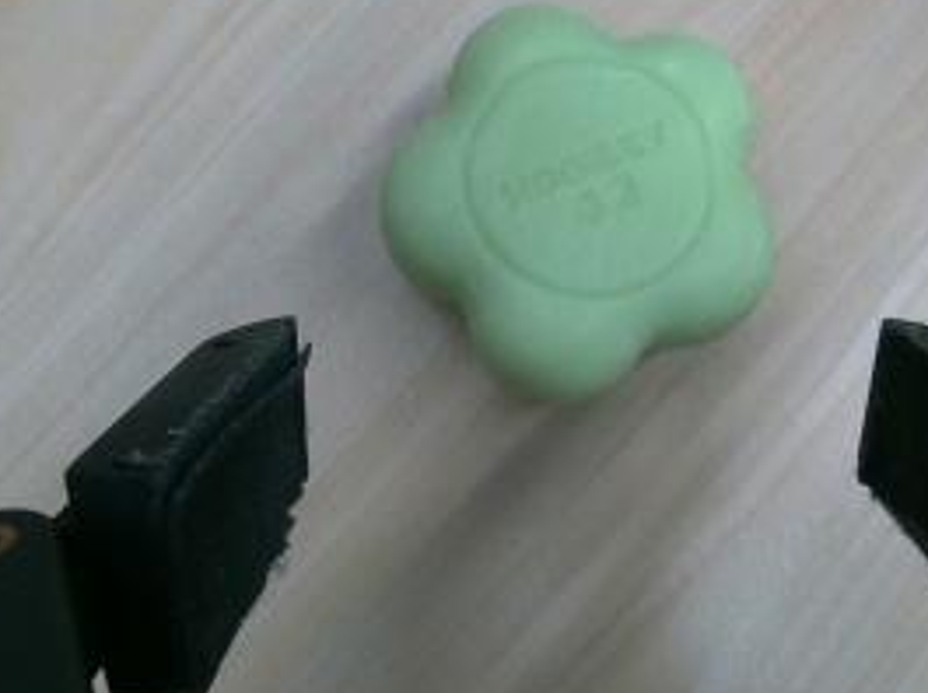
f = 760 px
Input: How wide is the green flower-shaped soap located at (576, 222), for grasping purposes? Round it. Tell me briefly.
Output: The width across the green flower-shaped soap located at (576, 222) works out to 6 cm.
